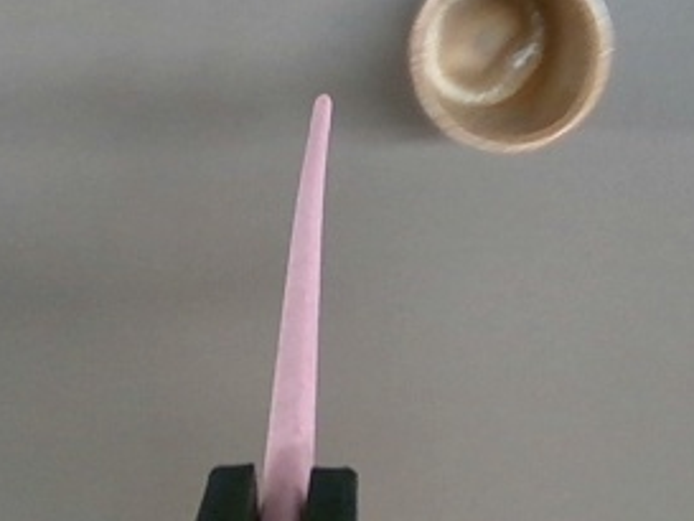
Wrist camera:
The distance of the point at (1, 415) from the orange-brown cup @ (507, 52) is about 14.1 inches.
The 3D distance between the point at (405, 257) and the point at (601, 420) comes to 5.8 inches.
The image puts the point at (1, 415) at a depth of 23.1 inches.
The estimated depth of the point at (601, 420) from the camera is 22.6 inches.
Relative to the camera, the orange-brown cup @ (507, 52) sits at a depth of 20.1 inches.
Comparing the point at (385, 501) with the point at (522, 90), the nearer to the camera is the point at (522, 90).
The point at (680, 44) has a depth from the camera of 20.3 inches.
